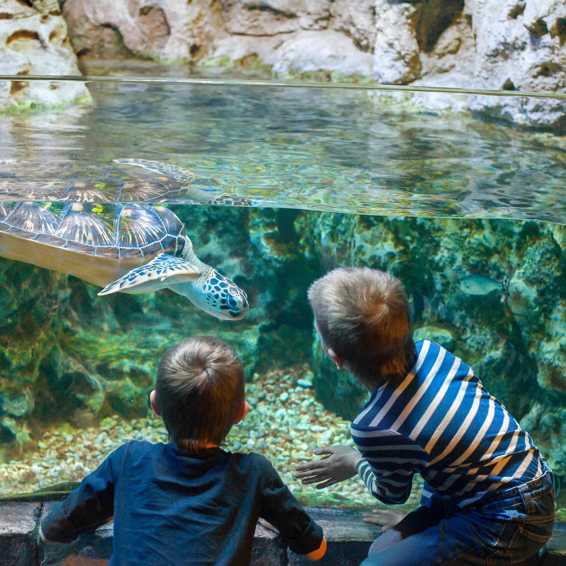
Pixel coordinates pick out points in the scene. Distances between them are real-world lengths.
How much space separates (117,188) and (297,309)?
142cm

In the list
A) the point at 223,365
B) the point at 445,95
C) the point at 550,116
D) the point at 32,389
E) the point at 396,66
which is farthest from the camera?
the point at 396,66

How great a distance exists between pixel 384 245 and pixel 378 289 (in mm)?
1385

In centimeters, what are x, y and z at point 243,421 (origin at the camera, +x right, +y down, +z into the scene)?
(-23, 79, 255)

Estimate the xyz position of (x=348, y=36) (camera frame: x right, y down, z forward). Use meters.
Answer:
(1.25, -4.74, 8.62)

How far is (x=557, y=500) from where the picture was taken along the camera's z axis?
2.37 metres

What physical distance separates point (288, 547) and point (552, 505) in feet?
3.34

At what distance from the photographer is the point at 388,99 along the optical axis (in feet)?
16.7

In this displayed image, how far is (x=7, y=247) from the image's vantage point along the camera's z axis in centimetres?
239

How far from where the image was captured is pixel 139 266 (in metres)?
2.80

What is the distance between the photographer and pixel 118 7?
8.98 metres

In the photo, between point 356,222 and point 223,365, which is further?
point 356,222

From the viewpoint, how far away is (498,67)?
6012 millimetres

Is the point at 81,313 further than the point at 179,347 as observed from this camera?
Yes

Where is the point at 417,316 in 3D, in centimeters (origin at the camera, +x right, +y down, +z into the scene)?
(79, 19, 262)

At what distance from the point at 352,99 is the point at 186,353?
4490mm

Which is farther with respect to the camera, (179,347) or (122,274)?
(122,274)

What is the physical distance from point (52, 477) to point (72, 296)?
1.02m

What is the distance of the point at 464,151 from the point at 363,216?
2.93ft

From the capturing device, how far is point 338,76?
25.1 ft

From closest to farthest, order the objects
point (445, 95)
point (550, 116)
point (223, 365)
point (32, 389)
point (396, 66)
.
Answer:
point (223, 365), point (32, 389), point (550, 116), point (445, 95), point (396, 66)

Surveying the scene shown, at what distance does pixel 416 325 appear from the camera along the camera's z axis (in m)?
2.62

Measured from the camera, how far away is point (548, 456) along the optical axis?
2.43 m
